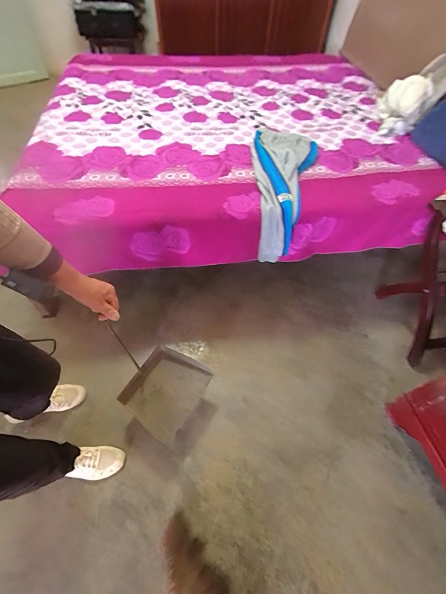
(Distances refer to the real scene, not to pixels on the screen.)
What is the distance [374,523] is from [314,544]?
219mm

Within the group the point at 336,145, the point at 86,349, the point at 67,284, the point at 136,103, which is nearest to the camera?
the point at 67,284

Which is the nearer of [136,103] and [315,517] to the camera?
[315,517]

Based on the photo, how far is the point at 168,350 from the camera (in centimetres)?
110.9

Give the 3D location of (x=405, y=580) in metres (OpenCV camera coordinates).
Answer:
(0.556, 0.863, 0.849)

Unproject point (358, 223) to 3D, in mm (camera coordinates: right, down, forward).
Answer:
(555, -300, 1145)

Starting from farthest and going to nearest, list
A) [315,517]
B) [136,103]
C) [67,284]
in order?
1. [136,103]
2. [315,517]
3. [67,284]

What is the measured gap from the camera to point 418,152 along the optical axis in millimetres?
1259

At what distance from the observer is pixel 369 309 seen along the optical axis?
1.377 meters

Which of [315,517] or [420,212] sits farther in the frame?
[420,212]

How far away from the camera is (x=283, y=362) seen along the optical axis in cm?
124.7

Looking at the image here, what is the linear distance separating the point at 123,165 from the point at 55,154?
0.301 m

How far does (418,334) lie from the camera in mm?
1255

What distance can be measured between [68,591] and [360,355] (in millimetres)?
1298

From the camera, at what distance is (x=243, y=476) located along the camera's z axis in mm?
989

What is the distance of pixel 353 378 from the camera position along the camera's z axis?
1.197 m

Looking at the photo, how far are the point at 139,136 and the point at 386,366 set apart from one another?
5.108ft

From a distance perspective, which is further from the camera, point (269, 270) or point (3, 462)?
point (269, 270)

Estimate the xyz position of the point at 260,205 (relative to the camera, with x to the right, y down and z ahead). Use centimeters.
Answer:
(14.4, -35.1, 106.6)

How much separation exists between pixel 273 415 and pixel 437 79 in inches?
71.31

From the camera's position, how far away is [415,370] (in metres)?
1.189

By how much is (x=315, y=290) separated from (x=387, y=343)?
409 mm

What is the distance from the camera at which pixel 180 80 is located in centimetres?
177.7
